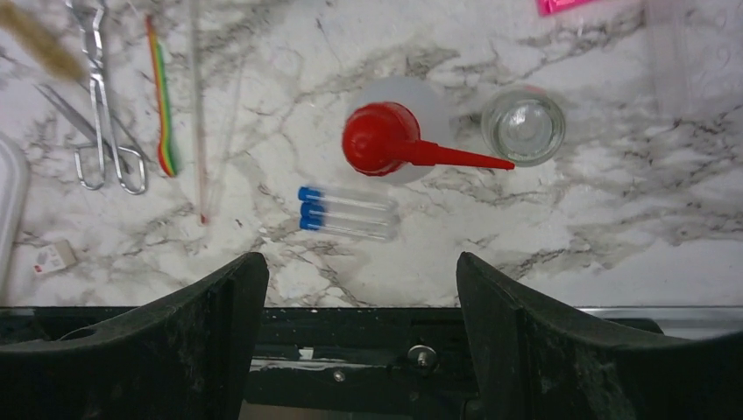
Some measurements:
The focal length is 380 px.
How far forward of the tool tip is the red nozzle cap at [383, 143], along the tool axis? ~4.3 cm.
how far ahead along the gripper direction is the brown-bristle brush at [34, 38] ~27.2 cm.
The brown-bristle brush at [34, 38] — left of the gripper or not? Yes.
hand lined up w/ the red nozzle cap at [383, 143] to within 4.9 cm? Yes.
